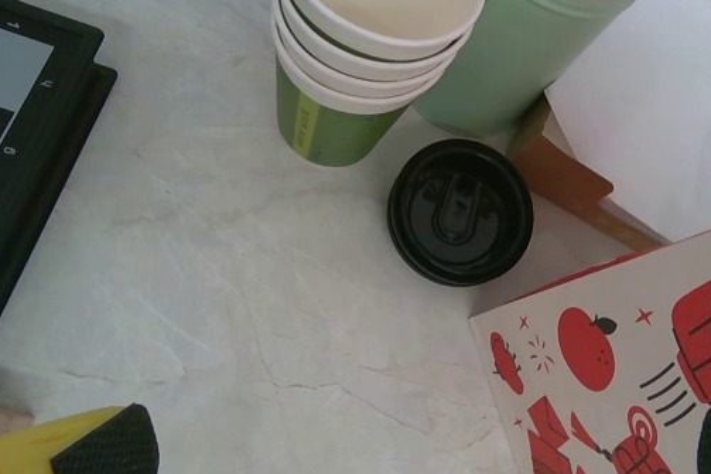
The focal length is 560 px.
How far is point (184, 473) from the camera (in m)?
0.279
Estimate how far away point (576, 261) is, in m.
0.392
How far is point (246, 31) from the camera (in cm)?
36.5
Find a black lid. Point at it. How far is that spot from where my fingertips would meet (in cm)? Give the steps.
Where the fingertips would meet: pixel (427, 438), depth ≈ 9.3 cm
Black lid: pixel (461, 215), depth ≈ 35.4 cm
Ahead = object depth - fingertip depth = 35.4 - 9.3 = 26.1 cm
Right of the fingertips ≈ 2.4 cm
Down from the fingertips ≈ -4.3 cm
Total distance = sqrt(ahead^2 + right^2 + down^2) = sqrt(26.1^2 + 2.4^2 + (-4.3)^2) = 26.6 cm
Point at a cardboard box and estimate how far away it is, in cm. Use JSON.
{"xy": [539, 152], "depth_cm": 35.8}
